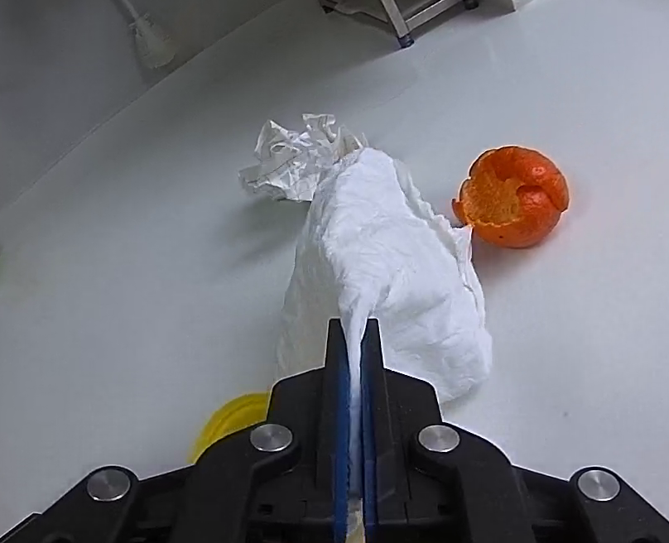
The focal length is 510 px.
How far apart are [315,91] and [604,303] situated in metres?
0.310

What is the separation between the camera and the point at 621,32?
0.880 ft

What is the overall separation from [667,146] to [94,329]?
37.3cm

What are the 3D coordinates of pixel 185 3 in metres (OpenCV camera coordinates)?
(-0.172, -0.299, 0.502)

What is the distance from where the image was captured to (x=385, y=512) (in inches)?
2.75

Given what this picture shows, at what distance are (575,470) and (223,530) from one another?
0.419 feet

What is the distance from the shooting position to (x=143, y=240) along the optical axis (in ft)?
1.274

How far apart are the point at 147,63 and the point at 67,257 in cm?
24.2

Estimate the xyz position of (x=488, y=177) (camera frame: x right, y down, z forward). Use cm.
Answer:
(6.5, -3.9, 20.6)

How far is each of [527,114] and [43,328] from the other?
0.403 meters

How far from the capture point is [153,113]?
0.558 m

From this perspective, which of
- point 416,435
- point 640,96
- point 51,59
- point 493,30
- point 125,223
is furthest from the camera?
point 51,59

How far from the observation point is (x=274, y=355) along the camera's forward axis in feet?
0.794

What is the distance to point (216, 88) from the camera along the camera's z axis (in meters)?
0.543

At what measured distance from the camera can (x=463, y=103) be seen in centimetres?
29.9

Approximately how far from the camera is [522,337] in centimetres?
18.5

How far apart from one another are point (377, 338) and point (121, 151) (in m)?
0.551

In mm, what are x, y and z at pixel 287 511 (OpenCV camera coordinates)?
(-7, 37, 71)

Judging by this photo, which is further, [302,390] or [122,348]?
[122,348]

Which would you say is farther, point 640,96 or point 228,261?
point 228,261

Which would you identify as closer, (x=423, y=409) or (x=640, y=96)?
(x=423, y=409)

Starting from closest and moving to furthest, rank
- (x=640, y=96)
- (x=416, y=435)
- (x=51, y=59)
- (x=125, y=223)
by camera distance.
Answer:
(x=416, y=435) < (x=640, y=96) < (x=125, y=223) < (x=51, y=59)

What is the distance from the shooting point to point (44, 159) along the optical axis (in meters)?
0.555
